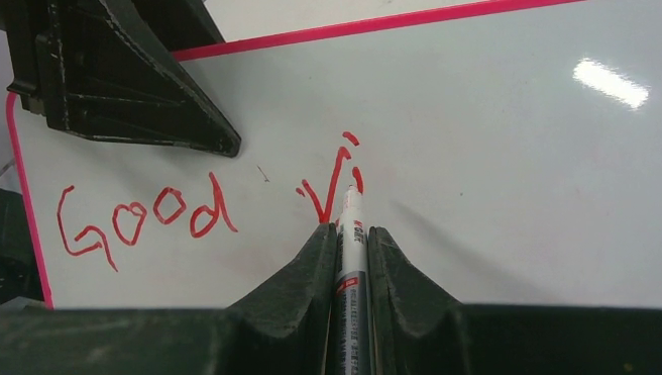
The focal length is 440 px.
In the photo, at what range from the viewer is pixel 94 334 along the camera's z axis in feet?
0.110

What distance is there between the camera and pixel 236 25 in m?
0.595

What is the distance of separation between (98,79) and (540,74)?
19.8 cm

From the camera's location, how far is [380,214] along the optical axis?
216 millimetres

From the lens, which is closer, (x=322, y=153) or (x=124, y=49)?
(x=124, y=49)

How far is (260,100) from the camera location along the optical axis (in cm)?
23.2

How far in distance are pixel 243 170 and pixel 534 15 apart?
0.161m

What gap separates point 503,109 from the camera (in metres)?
0.191

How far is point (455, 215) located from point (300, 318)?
0.488ft

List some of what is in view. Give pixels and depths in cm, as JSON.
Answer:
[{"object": "grey-and-white marker", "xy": [352, 275], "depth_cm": 11.3}]

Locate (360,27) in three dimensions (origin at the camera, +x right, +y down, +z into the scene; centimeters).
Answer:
(1.5, -7.6, 20.8)

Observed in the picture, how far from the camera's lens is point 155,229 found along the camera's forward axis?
0.877 feet

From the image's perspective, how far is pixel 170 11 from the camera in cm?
23.8

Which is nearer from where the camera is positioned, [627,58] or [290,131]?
[627,58]

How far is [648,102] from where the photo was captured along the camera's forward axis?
0.557 feet

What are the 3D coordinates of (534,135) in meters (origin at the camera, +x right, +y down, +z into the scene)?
(0.090, -0.023, 0.188)

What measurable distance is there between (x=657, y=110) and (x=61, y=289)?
351 millimetres

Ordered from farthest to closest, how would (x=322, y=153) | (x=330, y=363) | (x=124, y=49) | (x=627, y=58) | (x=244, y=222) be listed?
(x=244, y=222), (x=322, y=153), (x=124, y=49), (x=627, y=58), (x=330, y=363)
